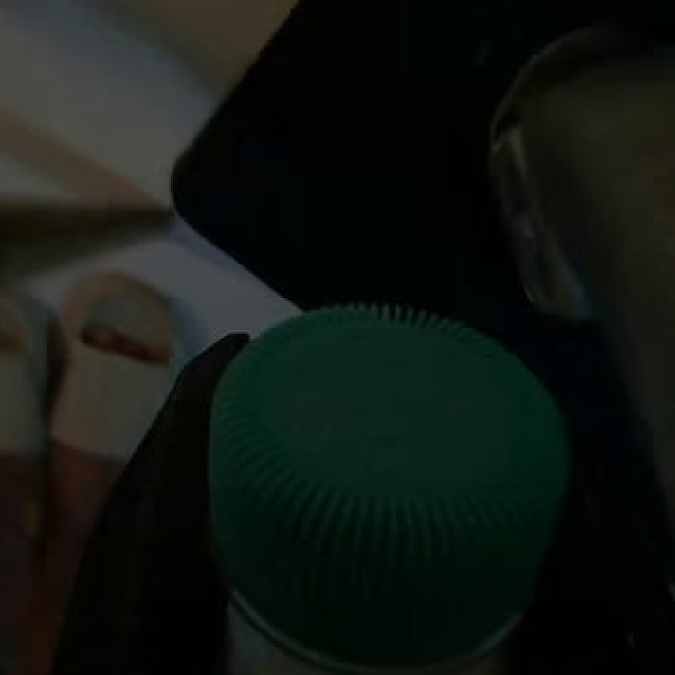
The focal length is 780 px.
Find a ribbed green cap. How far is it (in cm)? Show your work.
Location: (389, 452)
Edges: (209, 471), (560, 503)
Apparent size = √((560 - 209)² + (503 - 471)²) = 352 px
Physical size ≈ 3.0 cm
Distance = focal length · physical size / apparent size = 780 · 3.0 / 352 = 6.6 cm
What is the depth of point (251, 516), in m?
0.06
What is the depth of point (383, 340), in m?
0.07
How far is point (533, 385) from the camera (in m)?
0.07
